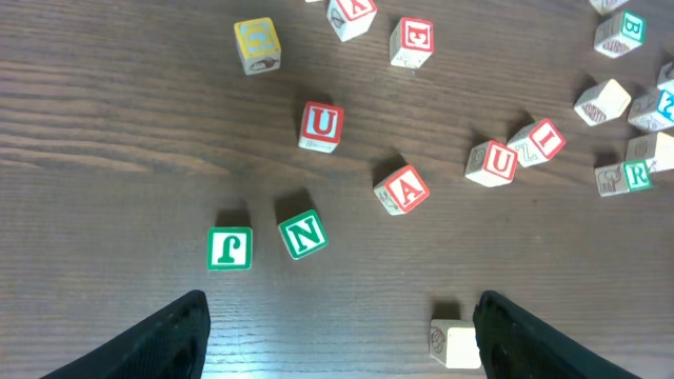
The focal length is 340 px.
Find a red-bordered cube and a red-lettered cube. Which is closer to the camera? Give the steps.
Red-bordered cube: at (492, 159), depth ≈ 29.7 cm
Red-lettered cube: at (323, 116), depth ≈ 26.9 cm
Compare the depths: 26.9 < 29.7
Closer: red-lettered cube
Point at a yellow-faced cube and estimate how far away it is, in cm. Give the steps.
Position in the image: (258, 45)
Edge pixels: (238, 50), (278, 40)
Apparent size = sqrt((278 - 238)^2 + (50 - 40)^2) = 41 px
Real size ≈ 3.2 cm
Distance = focal length * real size / apparent size = 340 * 3.2 / 41 = 26.5 cm
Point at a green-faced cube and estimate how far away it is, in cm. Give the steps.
Position in the image: (302, 232)
Edge pixels: (284, 243), (323, 226)
Apparent size = sqrt((323 - 284)^2 + (243 - 226)^2) = 43 px
Real size ≈ 3.1 cm
Distance = focal length * real size / apparent size = 340 * 3.1 / 43 = 24.5 cm
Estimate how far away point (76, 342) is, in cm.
24.1
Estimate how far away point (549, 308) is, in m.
0.324
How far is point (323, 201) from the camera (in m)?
0.292
